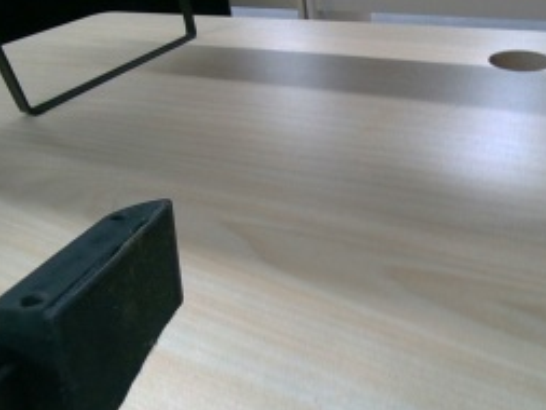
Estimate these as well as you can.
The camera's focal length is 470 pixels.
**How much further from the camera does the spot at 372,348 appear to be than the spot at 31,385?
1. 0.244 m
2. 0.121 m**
2

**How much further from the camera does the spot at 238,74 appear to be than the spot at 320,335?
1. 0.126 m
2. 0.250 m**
2

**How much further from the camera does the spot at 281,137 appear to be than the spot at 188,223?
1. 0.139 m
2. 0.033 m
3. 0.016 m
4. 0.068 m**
4

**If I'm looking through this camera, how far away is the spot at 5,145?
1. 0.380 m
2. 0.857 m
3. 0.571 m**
1

